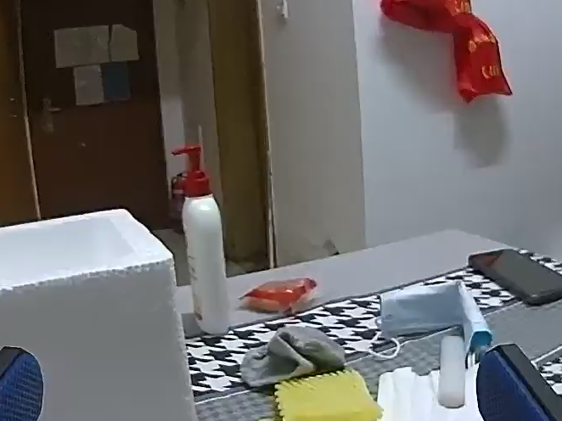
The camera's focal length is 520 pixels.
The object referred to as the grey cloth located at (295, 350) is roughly 0.082 meters long.
